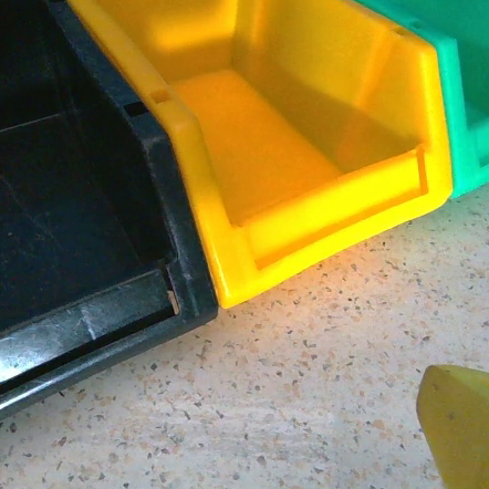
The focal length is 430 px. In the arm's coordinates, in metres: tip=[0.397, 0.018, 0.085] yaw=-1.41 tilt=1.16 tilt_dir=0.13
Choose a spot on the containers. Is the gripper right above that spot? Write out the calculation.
Containers: pixel (173, 136)
Spot straight below the gripper: (190, 466)
Gap right in the picture: about -0.009 m
Gap up in the picture: about 0.077 m
Picture right, in the arm's axes = (cos(yaw), sin(yaw)) = (cos(-1.41), sin(-1.41)) = (0.160, -0.987)
Picture up, in the arm's axes = (-sin(yaw), cos(yaw)) = (0.987, 0.160)
Move = gap right * picture right + gap up * picture up = -0.009 * (0.160, -0.987) + 0.077 * (0.987, 0.160) = (0.075, 0.021) m
New position = tip + move = (0.397, 0.018) + (0.075, 0.021) = (0.472, 0.039) m
Distance to move = sqrt(0.075^2 + 0.021^2) = 0.078 m
Lined up (within 0.02 m)? 0.078 >= 0.02, so no
